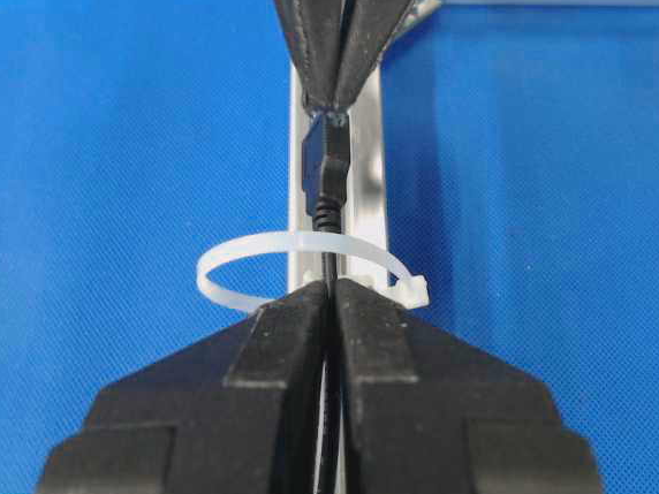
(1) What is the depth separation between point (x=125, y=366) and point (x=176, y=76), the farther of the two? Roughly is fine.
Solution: 52 mm.
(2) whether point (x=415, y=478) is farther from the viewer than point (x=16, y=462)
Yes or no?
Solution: No.
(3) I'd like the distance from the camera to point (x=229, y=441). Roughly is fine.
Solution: 81 mm.
